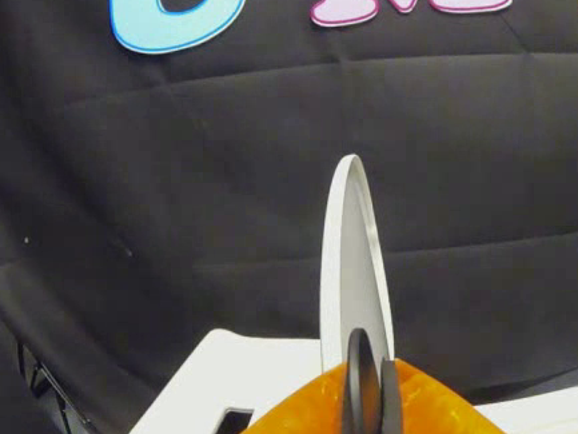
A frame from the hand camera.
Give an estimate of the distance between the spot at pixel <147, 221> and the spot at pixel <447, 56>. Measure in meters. about 0.659 m
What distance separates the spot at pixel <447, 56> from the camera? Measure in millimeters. about 659 mm
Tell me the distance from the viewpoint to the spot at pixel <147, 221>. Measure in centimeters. about 84.1 cm
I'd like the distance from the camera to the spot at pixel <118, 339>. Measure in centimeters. about 96.5 cm
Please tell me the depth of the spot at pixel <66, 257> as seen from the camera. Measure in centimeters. about 91.4 cm
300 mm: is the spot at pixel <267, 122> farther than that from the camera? yes
